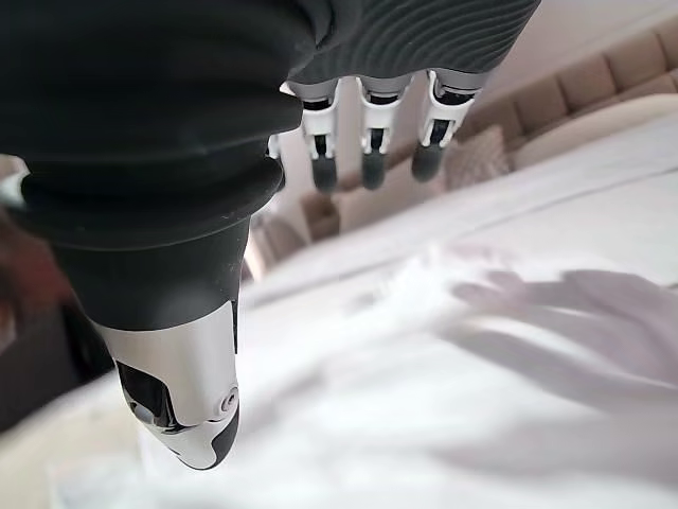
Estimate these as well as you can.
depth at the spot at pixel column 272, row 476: 22 centimeters.
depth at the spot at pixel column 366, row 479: 20 centimeters.
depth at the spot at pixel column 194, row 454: 10 centimeters.
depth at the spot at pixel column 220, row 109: 5 centimeters.
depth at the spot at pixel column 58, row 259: 6 centimeters.
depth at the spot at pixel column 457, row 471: 18 centimeters.
